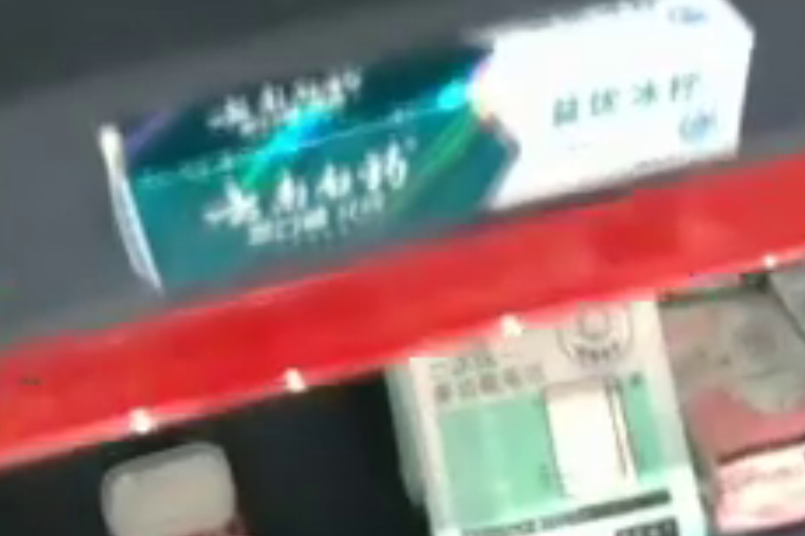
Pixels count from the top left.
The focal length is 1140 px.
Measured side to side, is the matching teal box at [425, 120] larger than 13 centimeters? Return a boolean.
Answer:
false
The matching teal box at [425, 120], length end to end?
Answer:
approximately 0.222 meters
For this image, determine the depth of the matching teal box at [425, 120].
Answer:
approximately 0.372 meters
